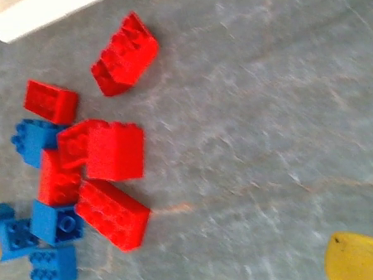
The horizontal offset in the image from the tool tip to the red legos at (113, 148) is 3.5cm to the left.
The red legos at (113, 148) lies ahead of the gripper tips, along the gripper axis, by 13.4cm.
